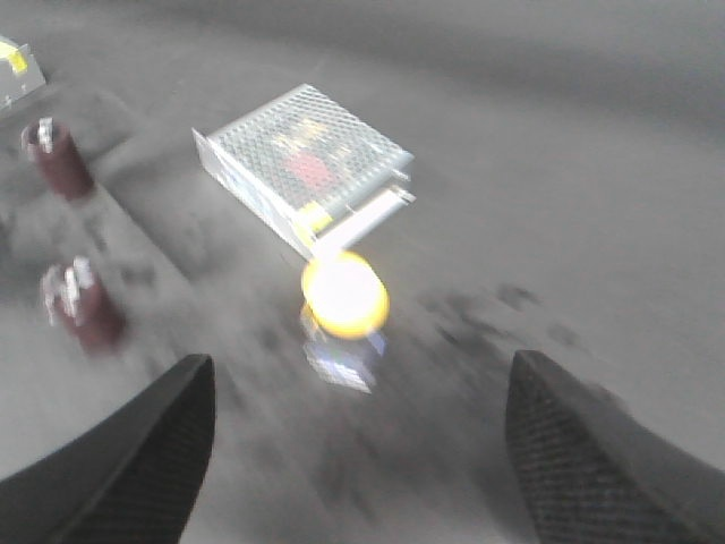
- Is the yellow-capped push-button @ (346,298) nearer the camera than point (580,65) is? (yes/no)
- yes
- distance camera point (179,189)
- 41.9 cm
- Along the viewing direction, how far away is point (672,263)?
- 39.5 cm
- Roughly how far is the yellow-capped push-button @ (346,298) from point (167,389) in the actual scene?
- 18.4 cm
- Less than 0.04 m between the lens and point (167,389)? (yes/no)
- no
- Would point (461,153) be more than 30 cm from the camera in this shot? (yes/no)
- yes
